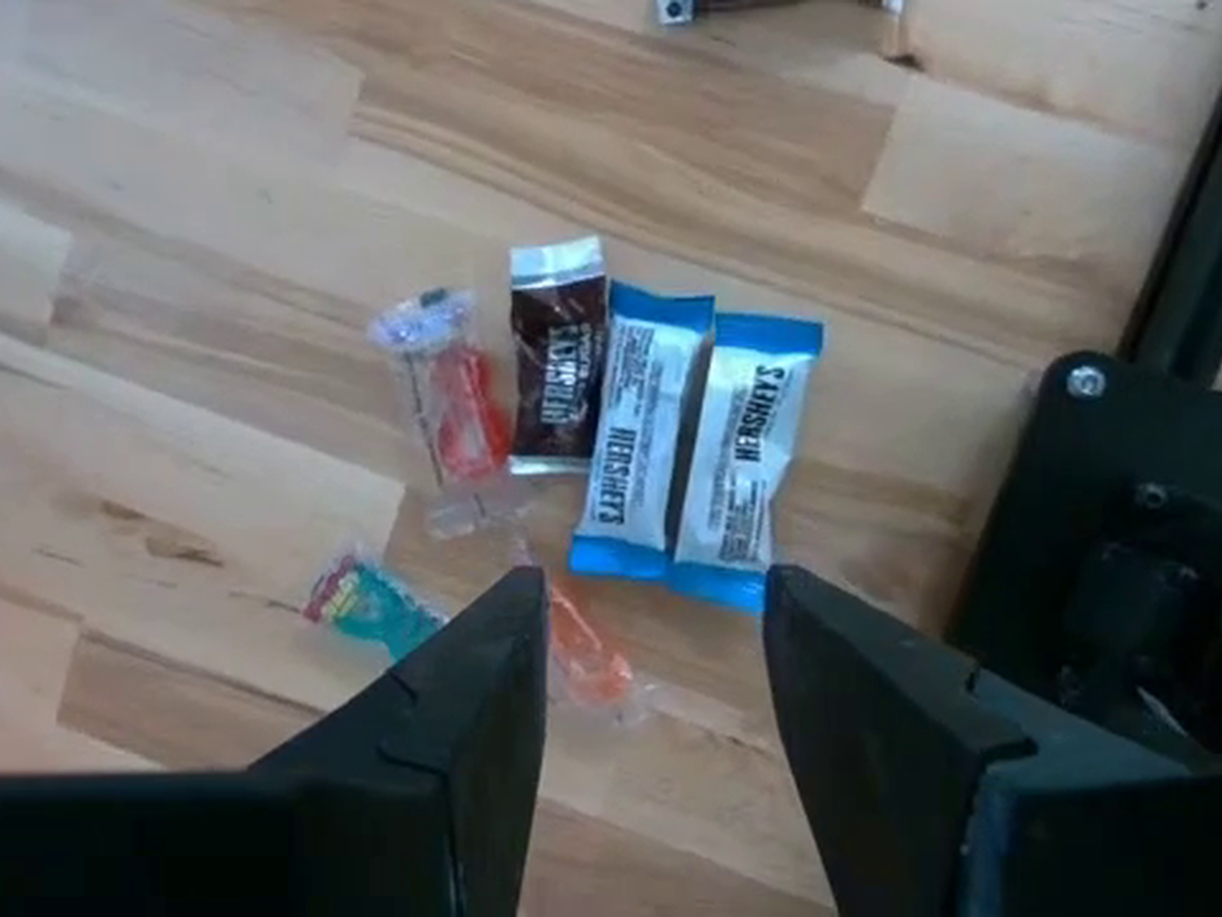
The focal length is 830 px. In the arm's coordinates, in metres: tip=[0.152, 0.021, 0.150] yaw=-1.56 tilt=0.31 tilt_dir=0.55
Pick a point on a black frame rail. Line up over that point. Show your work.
Black frame rail: pixel (1210, 266)
Going straight down, the gripper lands at: (702, 476)
Gap right in the picture: about 0.144 m
Gap up in the picture: about 0.062 m
Picture right, in the arm's axes = (cos(yaw), sin(yaw)) = (cos(-1.56), sin(-1.56)) = (0.011, -1.000)
Picture up, in the arm's axes = (-sin(yaw), cos(yaw)) = (1.000, 0.011)
Move = gap right * picture right + gap up * picture up = 0.144 * (0.011, -1.000) + 0.062 * (1.000, 0.011) = (0.064, -0.143) m
New position = tip + move = (0.152, 0.021) + (0.064, -0.143) = (0.216, -0.122) m
Distance to move = sqrt(0.064^2 + (-0.143)^2) = 0.157 m
Lined up to begin with (within 0.02 m)? 0.157 >= 0.02, so no
